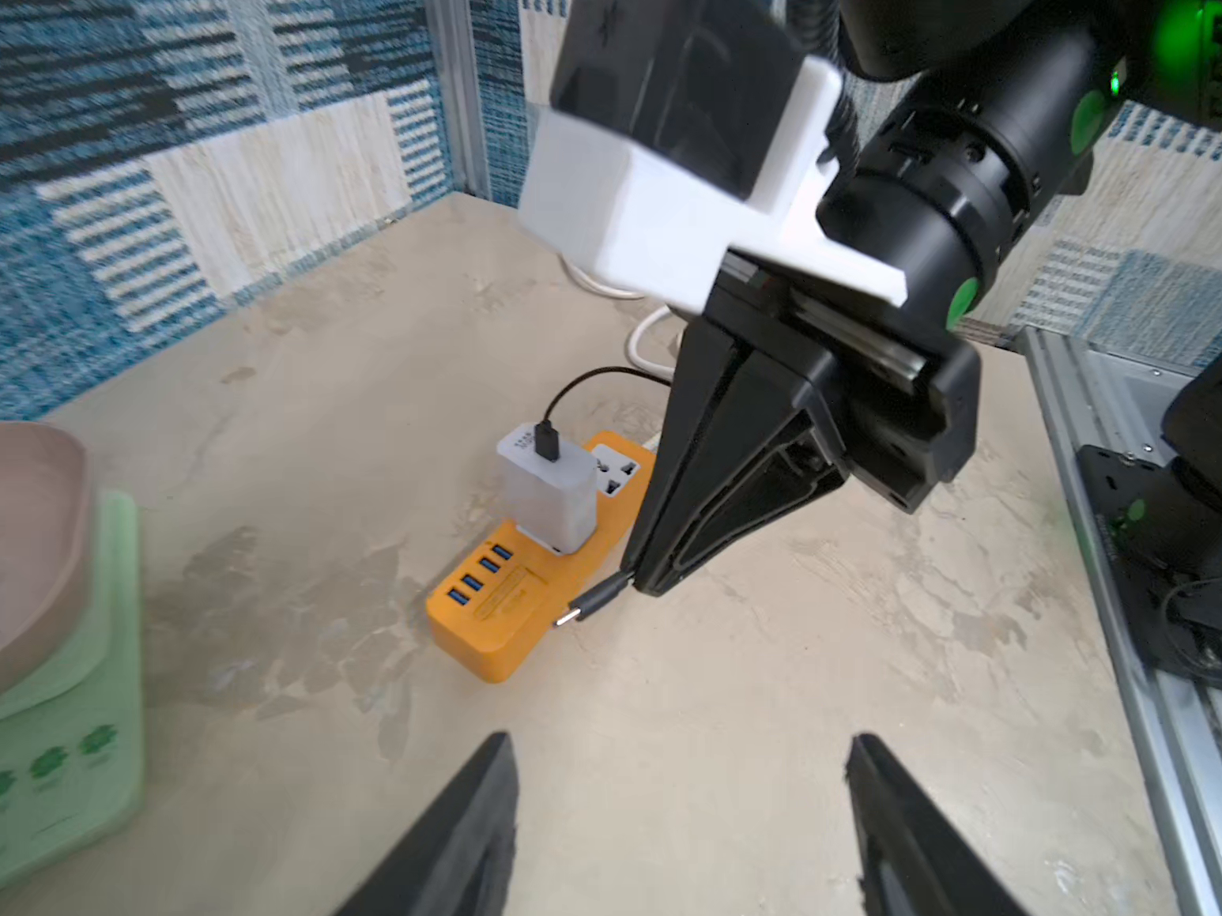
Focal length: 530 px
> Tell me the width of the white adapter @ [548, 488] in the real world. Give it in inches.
about 2.2 inches
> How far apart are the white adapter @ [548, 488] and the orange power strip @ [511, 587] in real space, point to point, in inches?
about 2.1 inches
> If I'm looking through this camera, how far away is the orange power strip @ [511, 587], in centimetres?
about 27.6 centimetres
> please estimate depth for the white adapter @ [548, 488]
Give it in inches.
about 10.6 inches
